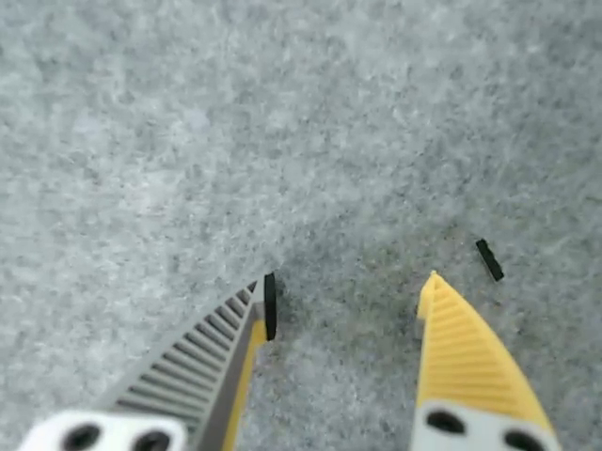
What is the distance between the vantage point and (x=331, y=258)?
12.1 cm

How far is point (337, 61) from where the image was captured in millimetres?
113

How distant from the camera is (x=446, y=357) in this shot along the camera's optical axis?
0.09 metres

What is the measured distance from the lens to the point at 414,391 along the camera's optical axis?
128 mm

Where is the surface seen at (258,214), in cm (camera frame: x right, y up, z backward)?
(-0.9, 0.1, -11.9)

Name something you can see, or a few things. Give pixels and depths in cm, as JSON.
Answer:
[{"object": "grey mat", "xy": [282, 113], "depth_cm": 11.5}, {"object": "small black fleck", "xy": [488, 259], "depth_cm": 12.0}]

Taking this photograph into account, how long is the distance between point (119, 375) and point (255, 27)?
0.345 ft

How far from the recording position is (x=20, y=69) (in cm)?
11.3

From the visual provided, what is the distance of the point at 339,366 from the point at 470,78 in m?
0.09

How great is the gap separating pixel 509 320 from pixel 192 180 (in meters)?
0.10

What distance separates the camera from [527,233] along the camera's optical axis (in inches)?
4.73

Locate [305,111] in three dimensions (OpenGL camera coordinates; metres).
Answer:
(0.004, 0.029, -0.115)

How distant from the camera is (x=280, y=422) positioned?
12.9 centimetres

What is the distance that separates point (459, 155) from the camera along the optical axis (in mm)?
116

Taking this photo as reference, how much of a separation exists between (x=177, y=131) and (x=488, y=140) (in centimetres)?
8.4
